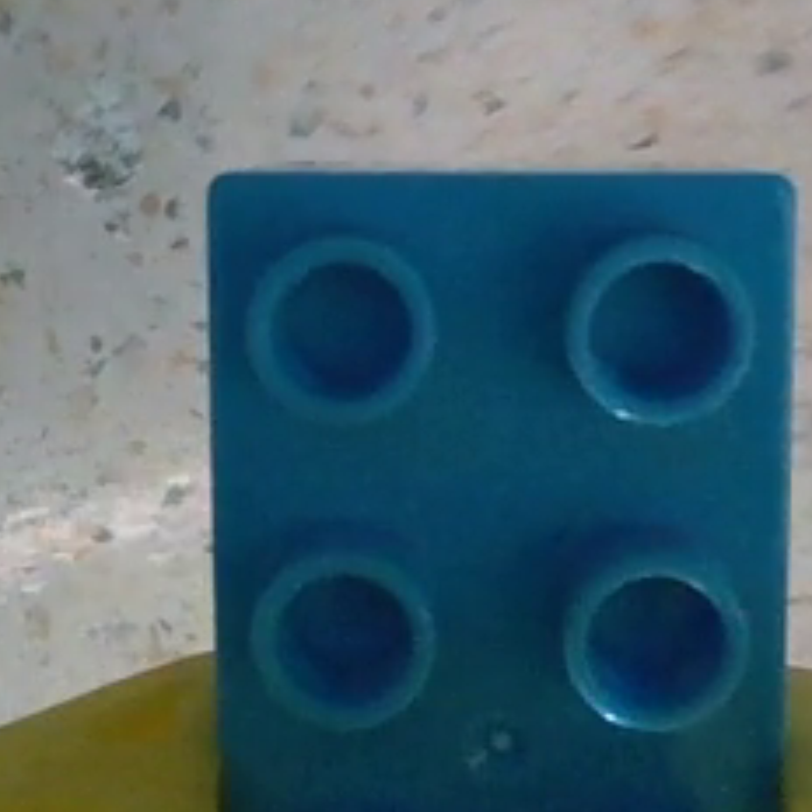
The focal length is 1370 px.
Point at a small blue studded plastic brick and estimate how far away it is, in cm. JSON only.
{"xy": [502, 393], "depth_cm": 7.1}
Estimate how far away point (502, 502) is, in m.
0.07
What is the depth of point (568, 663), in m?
0.07
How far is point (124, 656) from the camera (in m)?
0.16
